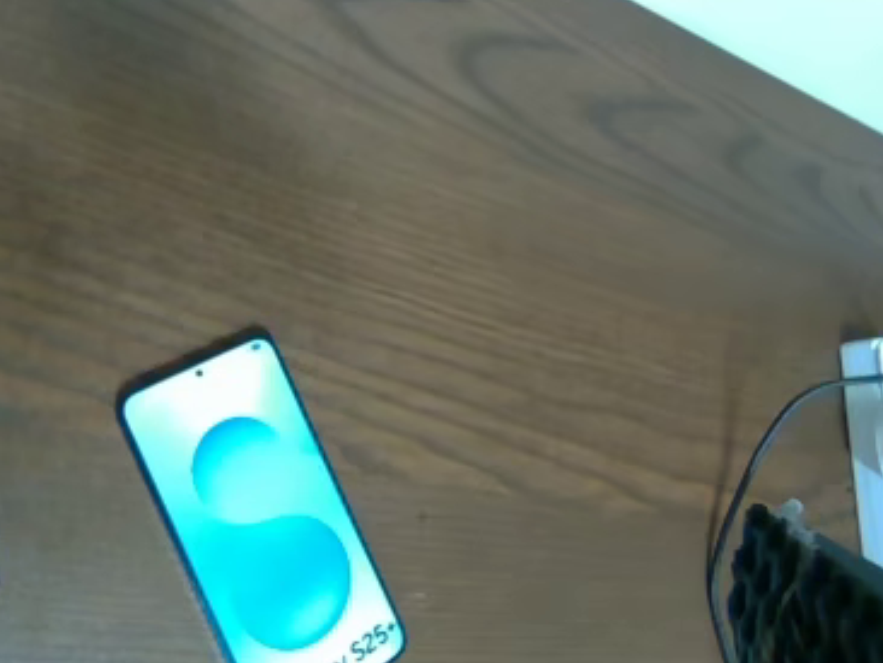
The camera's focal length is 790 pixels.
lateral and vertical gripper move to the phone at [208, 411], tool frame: left 65 mm and down 122 mm
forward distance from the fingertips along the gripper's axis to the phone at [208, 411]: 203 mm
